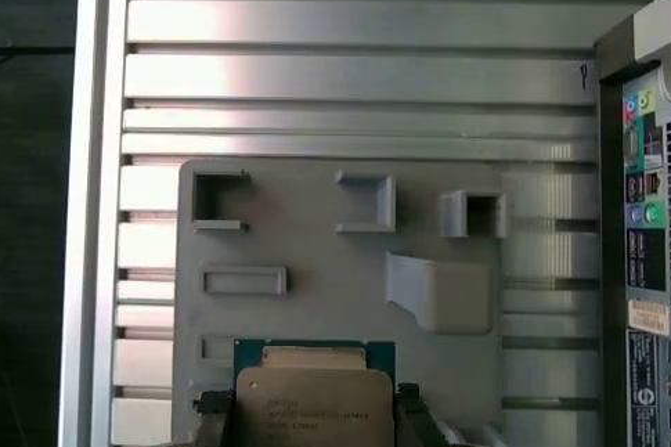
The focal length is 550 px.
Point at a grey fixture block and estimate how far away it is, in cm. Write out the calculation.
Location: (446, 295)
Opposite edges: (433, 334), (442, 262)
Size in pixels = √((442 - 433)² + (334 - 262)²) = 73 px
True size ≈ 3.0 cm
Distance = focal length × true size / size in pixels = 550 × 3.0 / 73 = 22.6 cm
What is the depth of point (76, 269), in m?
0.380
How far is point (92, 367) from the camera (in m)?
0.379
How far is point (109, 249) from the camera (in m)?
0.381
